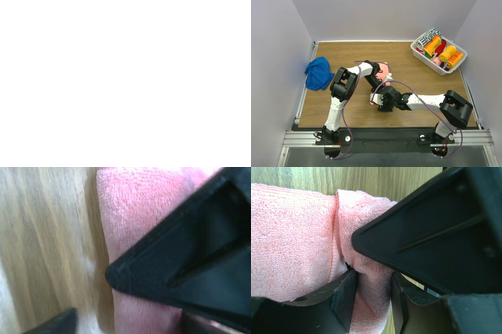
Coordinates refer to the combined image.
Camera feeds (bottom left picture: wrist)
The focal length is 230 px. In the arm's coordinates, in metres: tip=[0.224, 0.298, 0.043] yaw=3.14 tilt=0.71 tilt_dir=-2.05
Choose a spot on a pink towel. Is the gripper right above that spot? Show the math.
Pink towel: at (130, 225)
Going straight down, the gripper lands at: (128, 312)
Offset right in the image ≈ -0.005 m
Offset up in the image ≈ 0.054 m
Image right, in the arm's axes = (cos(yaw), sin(yaw)) = (cos(3.14), sin(3.14)) = (-1.000, 0.002)
Image up, in the arm's axes = (-sin(yaw), cos(yaw)) = (-0.002, -1.000)
Move = offset right × image right + offset up × image up = -0.005 × (-1.000, 0.002) + 0.054 × (-0.002, -1.000) = (0.005, -0.054) m
Goal = tip + move = (0.224, 0.298) + (0.005, -0.054) = (0.229, 0.244) m
Length of the move = √(0.005² + (-0.054)²) = 0.054 m
Lined up (within 0.02 m)? 0.054 ≥ 0.02, so no
